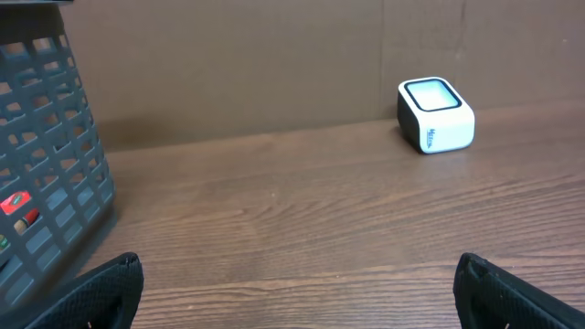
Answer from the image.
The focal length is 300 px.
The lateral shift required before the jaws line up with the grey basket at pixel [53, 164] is 24.2 cm left.
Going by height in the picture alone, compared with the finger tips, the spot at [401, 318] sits lower.
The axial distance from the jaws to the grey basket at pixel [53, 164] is 19.5 cm.
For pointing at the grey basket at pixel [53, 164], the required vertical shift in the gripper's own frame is down.
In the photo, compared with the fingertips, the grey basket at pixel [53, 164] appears higher.
